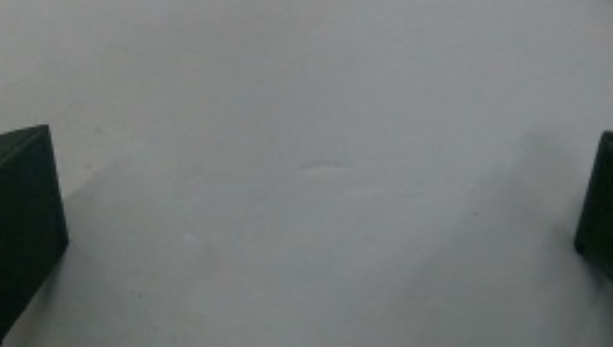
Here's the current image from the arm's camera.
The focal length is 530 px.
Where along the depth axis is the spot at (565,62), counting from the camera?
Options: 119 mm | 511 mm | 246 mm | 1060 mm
119 mm
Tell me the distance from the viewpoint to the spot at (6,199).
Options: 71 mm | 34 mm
71 mm
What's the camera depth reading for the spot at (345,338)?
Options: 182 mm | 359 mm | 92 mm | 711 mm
92 mm
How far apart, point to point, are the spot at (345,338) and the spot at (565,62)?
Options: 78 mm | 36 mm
78 mm
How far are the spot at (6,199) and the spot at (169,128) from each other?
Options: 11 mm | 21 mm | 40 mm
40 mm
